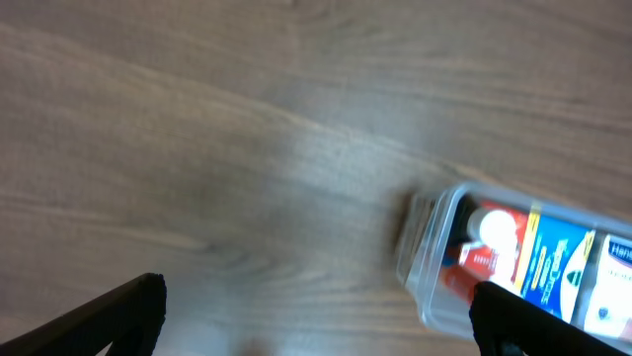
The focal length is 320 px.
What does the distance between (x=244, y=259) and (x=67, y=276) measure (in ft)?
0.597

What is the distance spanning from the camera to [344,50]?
356 millimetres

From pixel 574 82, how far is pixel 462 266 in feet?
0.935

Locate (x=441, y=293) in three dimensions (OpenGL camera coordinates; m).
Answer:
(0.146, -0.134, -0.376)

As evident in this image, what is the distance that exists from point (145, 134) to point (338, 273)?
0.839 feet

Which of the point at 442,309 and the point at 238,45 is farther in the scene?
the point at 442,309

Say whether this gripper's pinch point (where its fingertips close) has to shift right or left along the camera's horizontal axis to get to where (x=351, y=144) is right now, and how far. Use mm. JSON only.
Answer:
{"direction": "right", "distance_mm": 38}

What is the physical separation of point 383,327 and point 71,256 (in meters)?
0.347

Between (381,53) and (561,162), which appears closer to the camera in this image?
(381,53)

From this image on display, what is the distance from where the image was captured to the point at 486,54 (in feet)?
1.227

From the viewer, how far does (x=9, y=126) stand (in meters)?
0.321

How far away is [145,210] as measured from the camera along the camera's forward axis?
33.7 centimetres

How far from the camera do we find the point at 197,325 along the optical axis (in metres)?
0.346

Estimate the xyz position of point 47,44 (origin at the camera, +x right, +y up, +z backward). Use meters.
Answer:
(-0.275, 0.138, -0.323)

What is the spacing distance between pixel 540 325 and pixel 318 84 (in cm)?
32.0

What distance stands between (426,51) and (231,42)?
0.714ft

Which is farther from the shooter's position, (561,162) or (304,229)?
(561,162)

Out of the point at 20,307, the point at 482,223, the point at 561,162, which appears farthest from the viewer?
the point at 561,162

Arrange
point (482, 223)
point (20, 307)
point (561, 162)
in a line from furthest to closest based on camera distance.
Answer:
point (561, 162) > point (20, 307) > point (482, 223)

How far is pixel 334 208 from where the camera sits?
14.13 inches

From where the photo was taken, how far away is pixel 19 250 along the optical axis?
32.5 centimetres

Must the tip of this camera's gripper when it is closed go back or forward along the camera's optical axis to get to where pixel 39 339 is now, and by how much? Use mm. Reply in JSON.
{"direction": "back", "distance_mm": 38}

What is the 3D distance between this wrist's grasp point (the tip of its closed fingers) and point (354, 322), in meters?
0.302

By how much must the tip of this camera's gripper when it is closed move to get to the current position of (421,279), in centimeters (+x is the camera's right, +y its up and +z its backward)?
(9.2, -5.4, -18.6)

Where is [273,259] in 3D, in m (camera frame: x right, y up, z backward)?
(-0.049, -0.088, -0.353)

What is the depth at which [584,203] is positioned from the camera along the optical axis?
39.3cm

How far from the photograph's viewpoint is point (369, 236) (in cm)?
36.4
